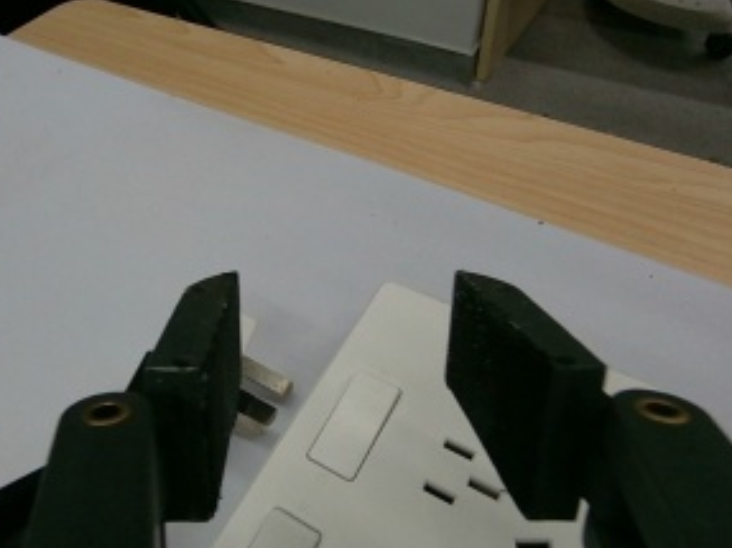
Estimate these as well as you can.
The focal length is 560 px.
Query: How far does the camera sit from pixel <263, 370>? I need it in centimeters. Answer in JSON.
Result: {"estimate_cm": 17.5}
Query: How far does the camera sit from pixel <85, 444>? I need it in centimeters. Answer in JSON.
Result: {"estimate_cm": 5.8}
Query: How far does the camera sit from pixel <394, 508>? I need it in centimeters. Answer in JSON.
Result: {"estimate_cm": 13.6}
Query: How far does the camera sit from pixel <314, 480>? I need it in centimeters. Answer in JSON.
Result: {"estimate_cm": 14.0}
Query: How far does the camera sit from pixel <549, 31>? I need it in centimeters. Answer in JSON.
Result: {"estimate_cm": 154.7}
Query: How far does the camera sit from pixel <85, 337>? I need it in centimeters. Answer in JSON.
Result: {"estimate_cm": 19.5}
